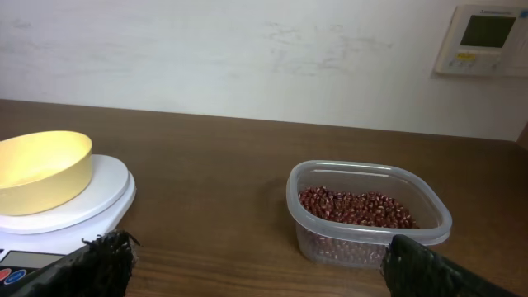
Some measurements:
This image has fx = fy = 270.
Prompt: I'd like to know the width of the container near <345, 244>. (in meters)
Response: 0.157 meters

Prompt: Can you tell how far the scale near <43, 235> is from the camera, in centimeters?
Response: 27.2 centimeters

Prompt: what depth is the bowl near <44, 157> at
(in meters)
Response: 0.339 meters

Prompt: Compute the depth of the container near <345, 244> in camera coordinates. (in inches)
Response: 10.3 inches

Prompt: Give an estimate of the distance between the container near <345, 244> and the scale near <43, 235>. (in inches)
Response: 12.1 inches

